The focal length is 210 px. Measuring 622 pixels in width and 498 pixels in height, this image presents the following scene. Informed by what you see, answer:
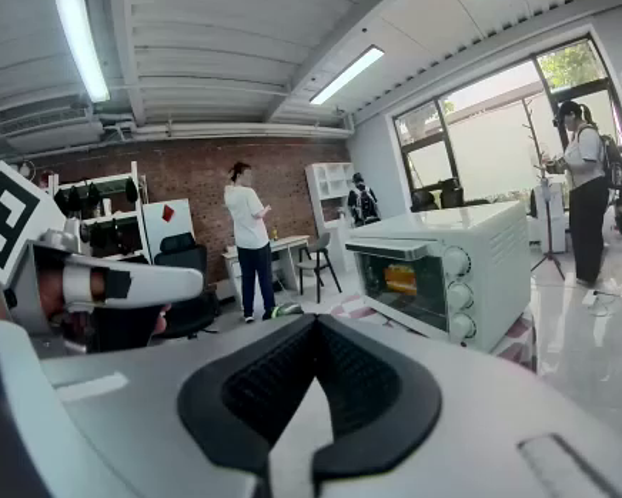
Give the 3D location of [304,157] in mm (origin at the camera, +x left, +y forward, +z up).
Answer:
(126, 3664, 1652)

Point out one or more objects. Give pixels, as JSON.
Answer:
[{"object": "toaster oven", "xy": [440, 268]}]

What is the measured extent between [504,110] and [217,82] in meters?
3.824

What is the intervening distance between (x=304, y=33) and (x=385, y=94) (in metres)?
2.143

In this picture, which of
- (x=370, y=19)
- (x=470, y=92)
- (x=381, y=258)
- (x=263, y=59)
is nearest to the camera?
(x=381, y=258)

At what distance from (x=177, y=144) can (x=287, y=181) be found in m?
1.840

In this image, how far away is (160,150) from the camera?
250.9 centimetres

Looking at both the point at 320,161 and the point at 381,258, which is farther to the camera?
the point at 320,161

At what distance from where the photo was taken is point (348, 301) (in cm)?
80.0

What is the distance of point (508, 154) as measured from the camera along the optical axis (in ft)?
6.827

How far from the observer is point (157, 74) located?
5.078 feet

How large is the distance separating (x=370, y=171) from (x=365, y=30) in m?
2.607

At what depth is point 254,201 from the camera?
6.191 ft

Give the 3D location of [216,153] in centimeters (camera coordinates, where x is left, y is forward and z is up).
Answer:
(146.9, 291.2, 141.0)

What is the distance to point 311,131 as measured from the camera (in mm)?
3333

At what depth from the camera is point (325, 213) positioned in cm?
387.6

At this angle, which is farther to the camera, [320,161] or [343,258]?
[320,161]

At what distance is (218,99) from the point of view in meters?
2.326
